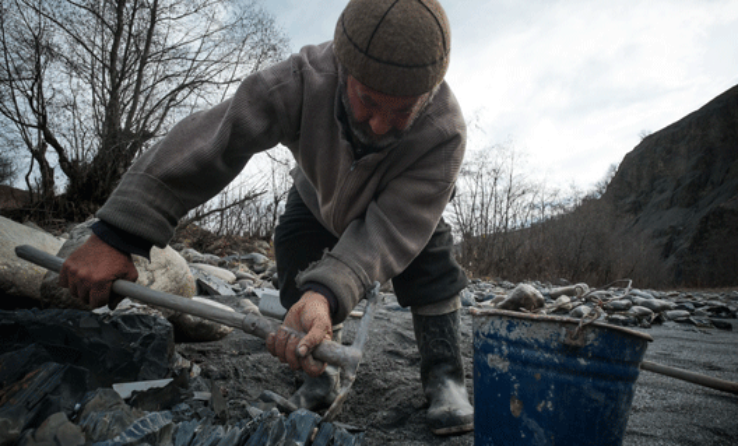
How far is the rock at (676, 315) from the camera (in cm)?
480.5
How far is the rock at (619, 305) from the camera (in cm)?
505.9
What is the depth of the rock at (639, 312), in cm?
460.9
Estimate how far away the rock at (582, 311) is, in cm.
385.4
